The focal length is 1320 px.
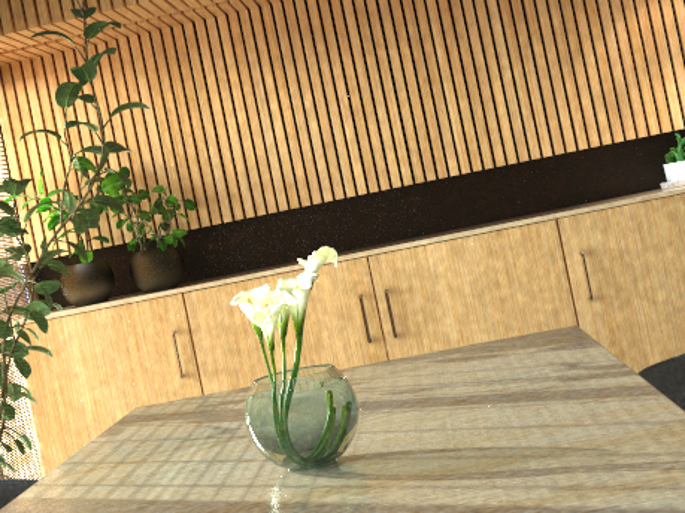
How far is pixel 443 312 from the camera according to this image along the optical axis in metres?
8.59

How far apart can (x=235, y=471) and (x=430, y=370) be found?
142 cm

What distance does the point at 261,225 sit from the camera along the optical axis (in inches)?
371

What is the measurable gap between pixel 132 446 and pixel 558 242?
185 inches

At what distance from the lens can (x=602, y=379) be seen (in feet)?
12.8

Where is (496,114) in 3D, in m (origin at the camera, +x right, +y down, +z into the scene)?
(1.07, -1.00, 9.31)

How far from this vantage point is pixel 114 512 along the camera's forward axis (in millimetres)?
3302

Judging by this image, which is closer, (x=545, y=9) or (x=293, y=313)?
(x=293, y=313)

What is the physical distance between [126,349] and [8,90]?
2.12 metres

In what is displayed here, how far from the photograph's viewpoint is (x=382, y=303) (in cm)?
860

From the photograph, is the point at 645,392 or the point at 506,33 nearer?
the point at 645,392

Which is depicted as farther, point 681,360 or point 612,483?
point 681,360

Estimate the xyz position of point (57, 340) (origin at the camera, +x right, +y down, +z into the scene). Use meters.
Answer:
(-1.90, 0.56, 8.73)

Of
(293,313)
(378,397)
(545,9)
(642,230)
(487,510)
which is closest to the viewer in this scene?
(487,510)

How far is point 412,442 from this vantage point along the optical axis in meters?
3.48

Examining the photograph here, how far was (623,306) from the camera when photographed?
27.9ft

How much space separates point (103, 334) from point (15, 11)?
2189mm

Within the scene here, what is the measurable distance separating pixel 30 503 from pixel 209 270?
5838 millimetres

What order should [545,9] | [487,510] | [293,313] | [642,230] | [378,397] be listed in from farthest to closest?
[545,9] > [642,230] > [378,397] > [293,313] > [487,510]

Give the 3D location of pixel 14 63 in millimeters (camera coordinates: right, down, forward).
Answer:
(-2343, -1380, 9274)

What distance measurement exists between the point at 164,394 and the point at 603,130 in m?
3.44

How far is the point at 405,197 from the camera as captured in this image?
9.36 metres

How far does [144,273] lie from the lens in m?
8.81
